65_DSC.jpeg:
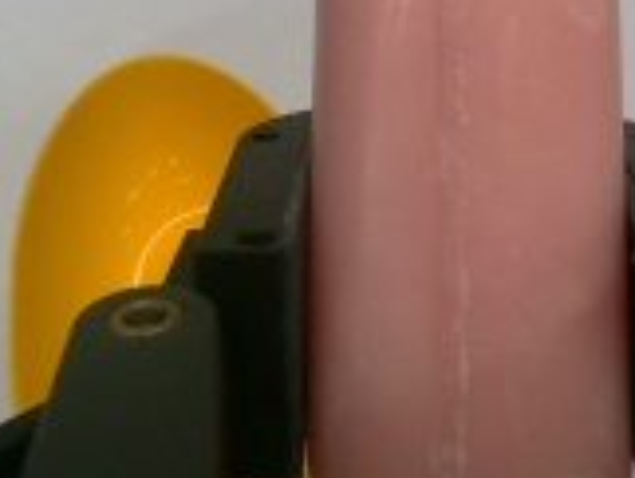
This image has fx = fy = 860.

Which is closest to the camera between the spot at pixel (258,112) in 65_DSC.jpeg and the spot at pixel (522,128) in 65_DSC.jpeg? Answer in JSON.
{"result": "spot at pixel (522,128) in 65_DSC.jpeg"}
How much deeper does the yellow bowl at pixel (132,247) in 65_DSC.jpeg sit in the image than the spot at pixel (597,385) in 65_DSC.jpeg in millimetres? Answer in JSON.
{"result_mm": 137}
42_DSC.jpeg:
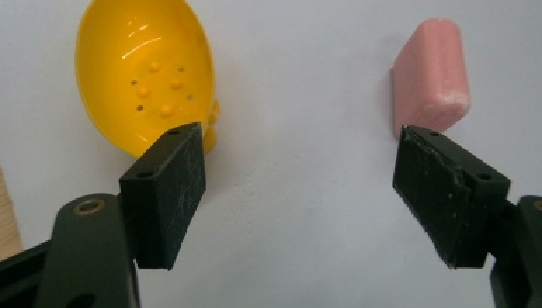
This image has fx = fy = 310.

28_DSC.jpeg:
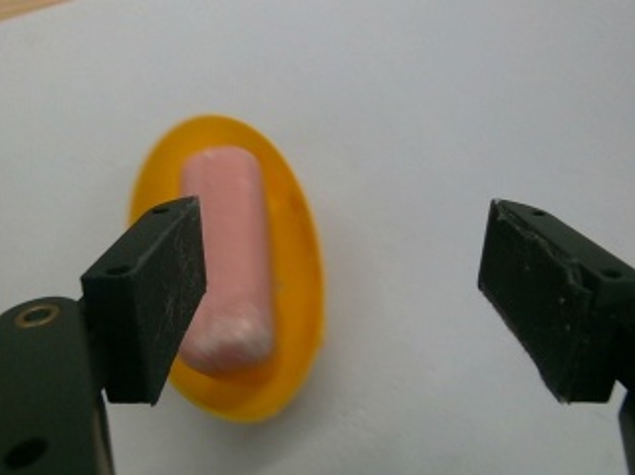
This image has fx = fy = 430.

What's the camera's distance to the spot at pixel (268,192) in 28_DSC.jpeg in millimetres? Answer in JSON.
{"result_mm": 196}
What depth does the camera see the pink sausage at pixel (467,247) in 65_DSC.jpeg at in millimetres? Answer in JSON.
{"result_mm": 68}
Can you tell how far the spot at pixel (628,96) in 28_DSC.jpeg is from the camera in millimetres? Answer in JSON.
{"result_mm": 282}
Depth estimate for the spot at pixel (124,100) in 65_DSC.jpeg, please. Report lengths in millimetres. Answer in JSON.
{"result_mm": 195}
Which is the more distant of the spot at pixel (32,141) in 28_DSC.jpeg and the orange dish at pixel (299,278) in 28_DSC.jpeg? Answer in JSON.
{"result": "spot at pixel (32,141) in 28_DSC.jpeg"}
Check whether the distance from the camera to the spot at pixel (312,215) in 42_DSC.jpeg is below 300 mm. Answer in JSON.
{"result": true}
